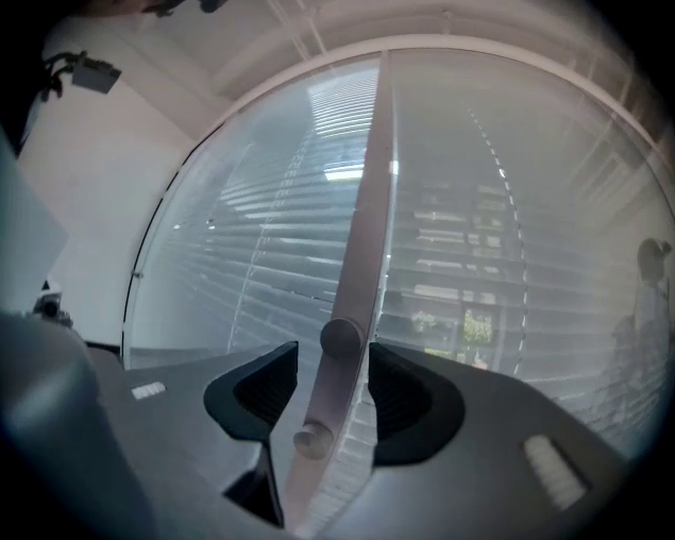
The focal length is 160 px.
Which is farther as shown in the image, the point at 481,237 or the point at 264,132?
the point at 264,132

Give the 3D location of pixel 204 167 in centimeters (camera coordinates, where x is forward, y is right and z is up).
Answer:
(50.2, -57.9, 44.5)

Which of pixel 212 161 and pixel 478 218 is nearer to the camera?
pixel 478 218

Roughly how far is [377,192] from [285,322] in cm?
16.7

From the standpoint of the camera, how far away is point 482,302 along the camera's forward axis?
0.107 metres

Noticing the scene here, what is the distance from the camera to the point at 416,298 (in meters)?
0.128

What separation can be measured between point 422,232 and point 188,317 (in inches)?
16.62

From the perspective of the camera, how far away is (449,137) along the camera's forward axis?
0.149 m

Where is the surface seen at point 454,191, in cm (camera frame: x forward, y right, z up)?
(13.5, 12.1, 8.0)

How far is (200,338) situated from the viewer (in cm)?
22.2

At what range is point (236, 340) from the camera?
18.9 centimetres

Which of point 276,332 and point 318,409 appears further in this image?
point 276,332

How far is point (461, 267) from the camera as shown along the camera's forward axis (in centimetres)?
11.9

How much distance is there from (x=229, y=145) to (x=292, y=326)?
2.410 feet

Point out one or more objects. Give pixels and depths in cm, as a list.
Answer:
- small round knob [341,337]: 11.4 cm

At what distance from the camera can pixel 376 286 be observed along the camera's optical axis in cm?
12.5

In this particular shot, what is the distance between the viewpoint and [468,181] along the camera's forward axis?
13.0cm

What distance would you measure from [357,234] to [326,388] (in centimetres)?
13.1
